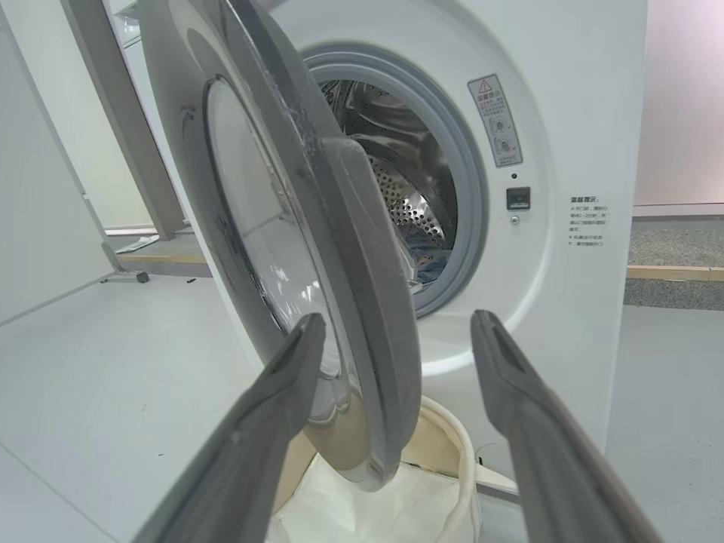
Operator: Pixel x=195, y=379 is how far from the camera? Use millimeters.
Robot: I'd say 1102 mm.
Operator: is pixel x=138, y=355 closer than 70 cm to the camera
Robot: No
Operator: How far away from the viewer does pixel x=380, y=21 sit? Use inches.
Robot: Approximately 13.4 in.
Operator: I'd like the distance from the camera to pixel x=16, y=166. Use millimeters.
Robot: I'd estimate 1733 mm.
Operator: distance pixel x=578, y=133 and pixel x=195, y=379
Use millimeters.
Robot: 1127 mm
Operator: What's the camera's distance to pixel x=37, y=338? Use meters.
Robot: About 1.608 m from the camera.
